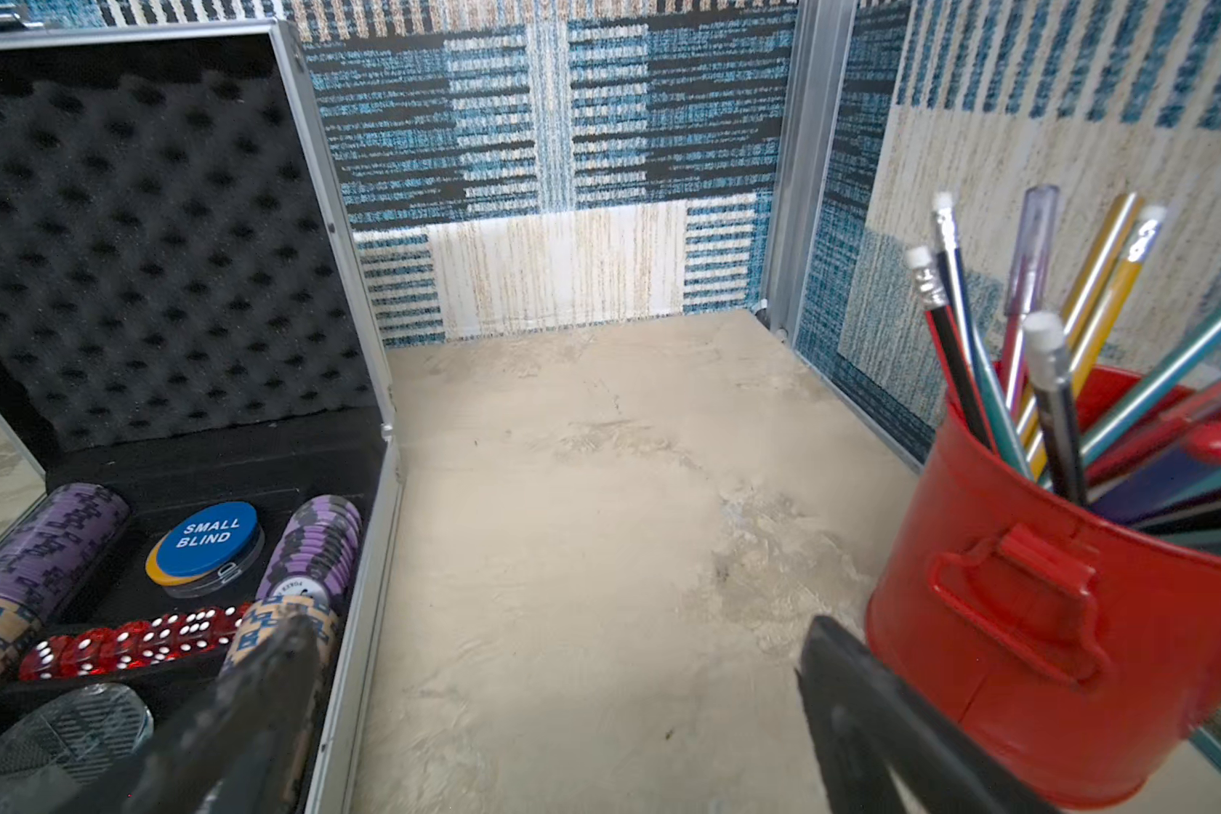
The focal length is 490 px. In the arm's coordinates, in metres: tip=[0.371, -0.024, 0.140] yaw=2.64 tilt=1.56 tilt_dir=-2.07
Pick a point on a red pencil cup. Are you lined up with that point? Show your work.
Red pencil cup: pixel (1079, 623)
Spot straight below the gripper: below the picture
Gap right in the picture ≈ 0.140 m
Gap up in the picture ≈ 0.030 m
Picture right, in the arm's axes = (cos(yaw), sin(yaw)) = (cos(2.64), sin(2.64)) = (-0.877, 0.481)
Picture up, in the arm's axes = (-sin(yaw), cos(yaw)) = (-0.481, -0.877)
Move = gap right × picture right + gap up × picture up = 0.140 × (-0.877, 0.481) + 0.030 × (-0.481, -0.877) = (-0.137, 0.041) m
New position = tip + move = (0.371, -0.024) + (-0.137, 0.041) = (0.234, 0.017) m
Length of the move = √((-0.137)² + 0.041²) = 0.143 m
Lined up (within 0.02 m)? 0.143 ≥ 0.02, so no
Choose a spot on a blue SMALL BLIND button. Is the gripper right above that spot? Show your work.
Blue SMALL BLIND button: pixel (207, 539)
Spot straight below the gripper: below the picture
Gap right in the picture ≈ -0.207 m
Gap up in the picture ≈ 0.141 m
Picture right, in the arm's axes = (cos(yaw), sin(yaw)) = (cos(2.64), sin(2.64)) = (-0.877, 0.481)
Picture up, in the arm's axes = (-sin(yaw), cos(yaw)) = (-0.481, -0.877)
Move = gap right × picture right + gap up × picture up = -0.207 × (-0.877, 0.481) + 0.141 × (-0.481, -0.877) = (0.114, -0.223) m
New position = tip + move = (0.371, -0.024) + (0.114, -0.223) = (0.485, -0.247) m
Length of the move = √(0.114² + (-0.223)²) = 0.250 m
Lined up (within 0.02 m)? 0.250 ≥ 0.02, so no
